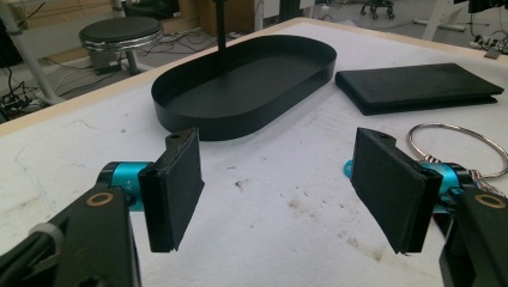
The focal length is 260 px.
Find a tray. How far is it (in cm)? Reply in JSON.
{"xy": [240, 90], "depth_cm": 36.5}
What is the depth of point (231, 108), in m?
0.328
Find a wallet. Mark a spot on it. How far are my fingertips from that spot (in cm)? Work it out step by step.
Where the fingertips would meet: pixel (276, 160), depth ≈ 11.4 cm
Wallet: pixel (421, 87), depth ≈ 33.0 cm
Ahead = object depth - fingertip depth = 33.0 - 11.4 = 21.6 cm
Right of the fingertips ≈ 20.4 cm
Down from the fingertips ≈ -7.9 cm
Straight-line distance = √(ahead² + right² + down²) = √(21.6² + 20.4² + (-7.9)²) = 30.7 cm
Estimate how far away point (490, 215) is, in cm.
6.1
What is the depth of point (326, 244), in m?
0.185
